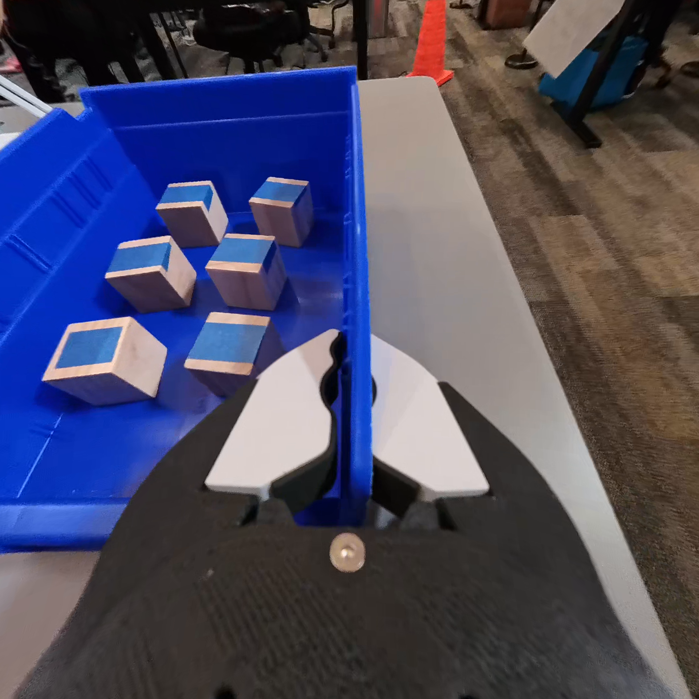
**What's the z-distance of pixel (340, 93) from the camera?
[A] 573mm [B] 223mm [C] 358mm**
[B]

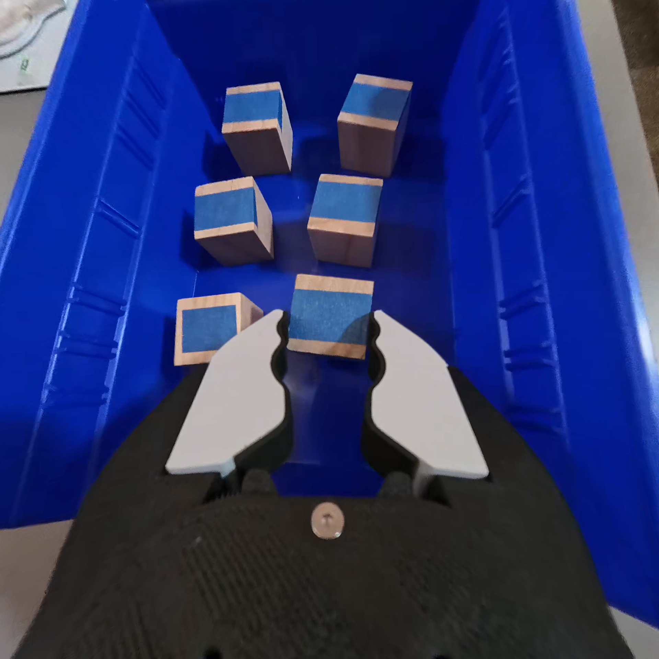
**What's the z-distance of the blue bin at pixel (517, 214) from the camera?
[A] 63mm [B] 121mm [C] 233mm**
[B]

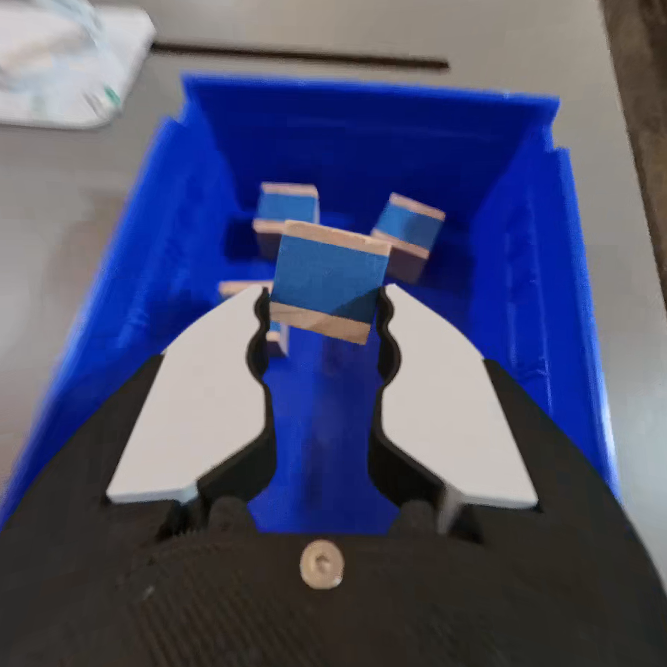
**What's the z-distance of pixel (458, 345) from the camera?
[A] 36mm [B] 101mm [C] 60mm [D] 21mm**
[B]

